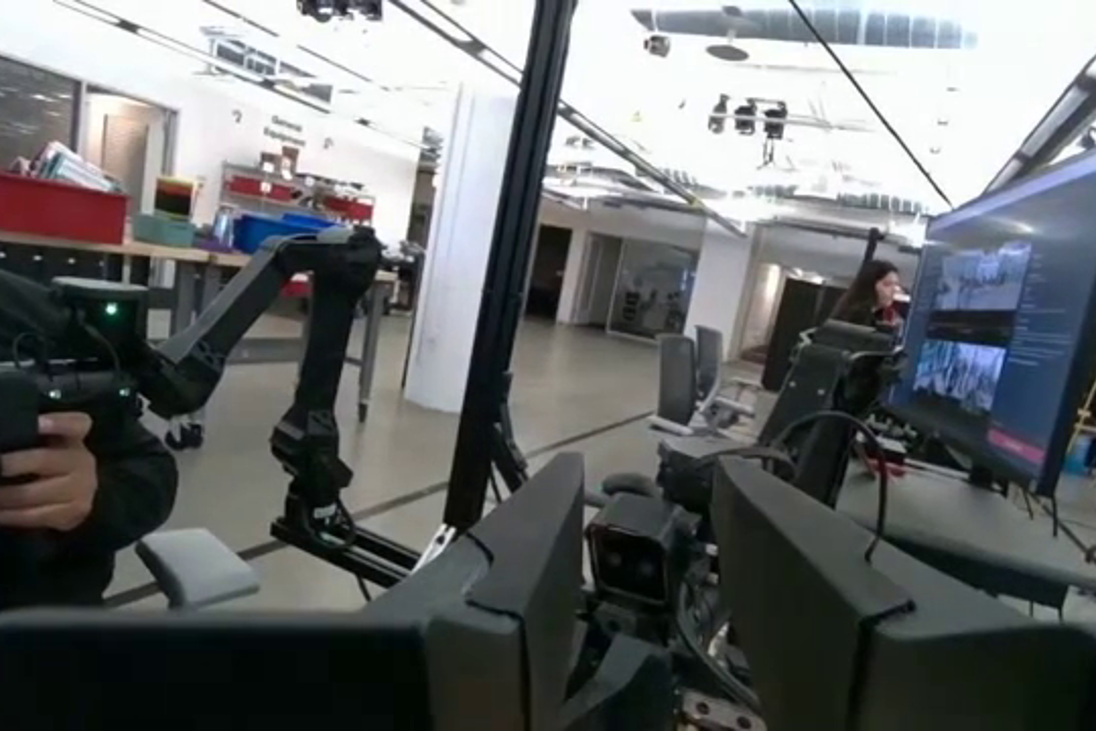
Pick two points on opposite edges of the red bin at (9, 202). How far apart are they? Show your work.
Real size ≈ 19.1 cm
Opposite edges: (37, 235), (47, 181)
Size in pixels = √((47 − 37)² + (235 − 181)²) = 55 px
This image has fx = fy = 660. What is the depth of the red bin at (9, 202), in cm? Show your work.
Distance from the camera = focal length × real size ÷ size in pixels = 660 × 19.1 ÷ 55 = 229.2 cm
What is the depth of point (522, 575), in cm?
6.6
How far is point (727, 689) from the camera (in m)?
0.314
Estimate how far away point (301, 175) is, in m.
5.180
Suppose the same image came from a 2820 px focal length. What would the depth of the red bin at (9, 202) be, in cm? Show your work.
Distance from the camera = focal length × real size ÷ size in pixels = 2820 × 19.1 ÷ 55 = 979.3 cm
